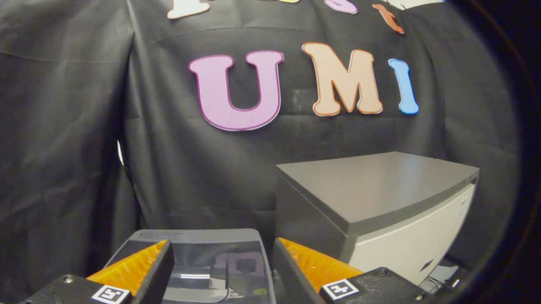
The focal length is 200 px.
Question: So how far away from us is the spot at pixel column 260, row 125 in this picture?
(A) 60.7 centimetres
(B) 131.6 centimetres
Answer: (A) 60.7 centimetres

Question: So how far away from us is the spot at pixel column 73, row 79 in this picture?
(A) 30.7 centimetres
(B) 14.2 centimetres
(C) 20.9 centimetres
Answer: (A) 30.7 centimetres

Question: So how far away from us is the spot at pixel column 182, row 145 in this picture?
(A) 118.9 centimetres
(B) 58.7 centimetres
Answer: (B) 58.7 centimetres

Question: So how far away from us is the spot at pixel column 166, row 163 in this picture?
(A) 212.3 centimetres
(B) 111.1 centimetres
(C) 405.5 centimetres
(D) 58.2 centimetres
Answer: (D) 58.2 centimetres

